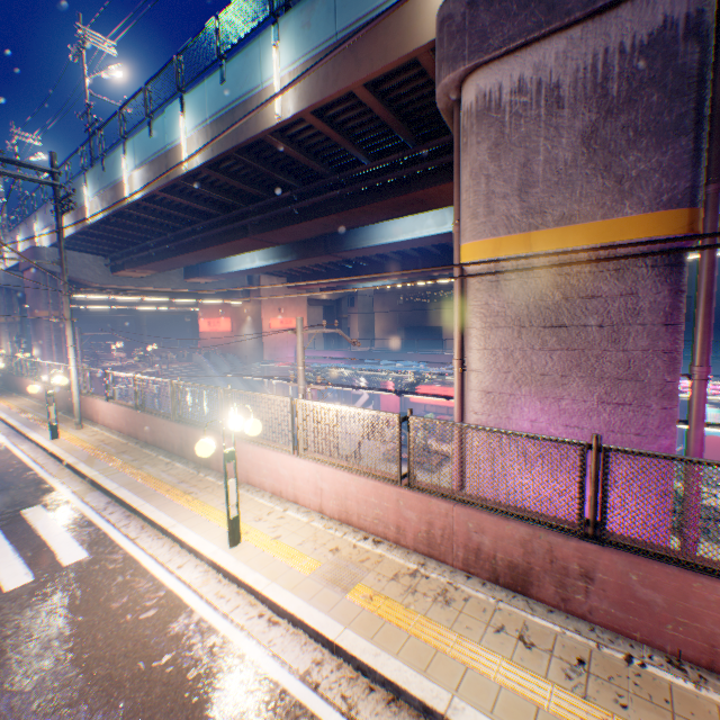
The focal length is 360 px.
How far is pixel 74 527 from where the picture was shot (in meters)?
7.20

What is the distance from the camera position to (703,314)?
208 inches

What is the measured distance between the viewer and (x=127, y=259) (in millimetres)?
23906

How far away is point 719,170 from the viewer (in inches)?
200

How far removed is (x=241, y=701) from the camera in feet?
12.3

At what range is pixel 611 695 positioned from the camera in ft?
11.6

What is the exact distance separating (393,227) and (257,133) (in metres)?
8.94

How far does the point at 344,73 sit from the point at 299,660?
36.8 feet

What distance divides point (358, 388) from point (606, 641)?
1444 centimetres

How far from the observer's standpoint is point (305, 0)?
9.03 metres

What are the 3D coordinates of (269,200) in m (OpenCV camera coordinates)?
(-3.79, -6.66, 15.06)

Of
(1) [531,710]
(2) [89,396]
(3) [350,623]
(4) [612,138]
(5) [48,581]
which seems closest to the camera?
(1) [531,710]

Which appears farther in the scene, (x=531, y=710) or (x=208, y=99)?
(x=208, y=99)

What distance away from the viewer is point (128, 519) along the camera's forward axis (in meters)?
7.42

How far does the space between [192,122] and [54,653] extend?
1447 cm

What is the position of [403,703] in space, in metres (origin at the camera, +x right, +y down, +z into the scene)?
(0.44, 3.51, 3.68)

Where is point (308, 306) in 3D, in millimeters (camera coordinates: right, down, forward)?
(-6581, -6870, 46281)

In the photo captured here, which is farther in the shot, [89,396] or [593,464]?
[89,396]

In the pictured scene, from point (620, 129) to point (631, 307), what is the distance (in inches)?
97.0

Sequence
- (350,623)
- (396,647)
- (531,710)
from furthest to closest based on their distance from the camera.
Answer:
1. (350,623)
2. (396,647)
3. (531,710)

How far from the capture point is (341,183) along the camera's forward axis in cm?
1319

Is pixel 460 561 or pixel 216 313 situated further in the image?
pixel 216 313

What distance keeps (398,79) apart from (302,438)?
8740 mm
